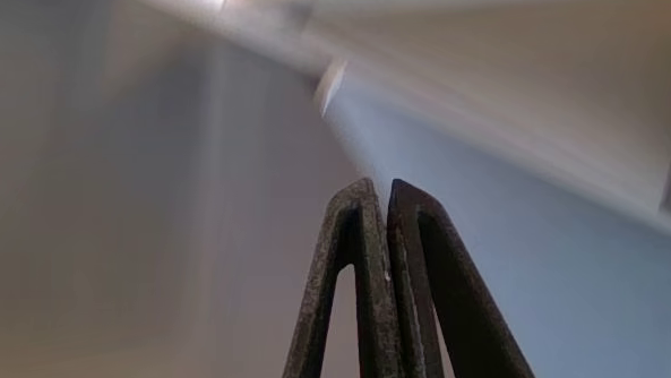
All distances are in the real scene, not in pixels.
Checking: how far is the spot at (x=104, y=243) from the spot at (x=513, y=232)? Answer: 15.7 inches
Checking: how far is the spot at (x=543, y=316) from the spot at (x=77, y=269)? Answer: 19.3 inches
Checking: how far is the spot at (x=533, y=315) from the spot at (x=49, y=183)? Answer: 19.8 inches
